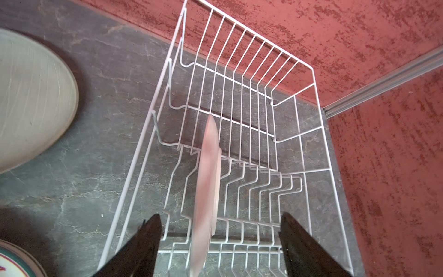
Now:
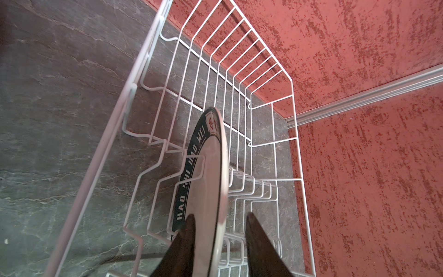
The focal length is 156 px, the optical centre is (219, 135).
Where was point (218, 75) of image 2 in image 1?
[233, 82]
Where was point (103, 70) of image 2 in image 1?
[144, 102]
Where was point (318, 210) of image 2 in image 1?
[378, 207]
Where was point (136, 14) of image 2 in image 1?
[162, 55]
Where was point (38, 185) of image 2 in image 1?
[114, 182]
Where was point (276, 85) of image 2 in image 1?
[300, 76]
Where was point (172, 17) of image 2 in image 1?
[190, 46]
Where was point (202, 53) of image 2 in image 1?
[217, 67]
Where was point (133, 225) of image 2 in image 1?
[173, 211]
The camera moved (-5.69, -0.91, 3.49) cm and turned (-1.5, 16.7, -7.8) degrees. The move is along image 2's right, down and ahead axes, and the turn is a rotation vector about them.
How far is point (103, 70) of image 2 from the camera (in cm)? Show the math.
Same point in image 1: (144, 102)
Lens distortion: small
Without the rotation = (144, 102) rotated by (1.5, -16.7, 7.8) degrees = (83, 74)
Shift in x = 83 - 103 = -20 px
Pixels from centre = 83 - 219 = -136 px
Depth = (focal length * move right - pixels from centre * move ahead) / shift = (156 * (-5.69) - (-136) * 3.49) / (-20) = (-887.64 - (-474.64)) / (-20) = -413 / (-20) = 20.6 cm
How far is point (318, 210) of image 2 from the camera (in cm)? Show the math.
Same point in image 1: (378, 207)
Lens distortion: small, but non-square pixels can throw off triangulation
Depth by eye: about 54.5 cm
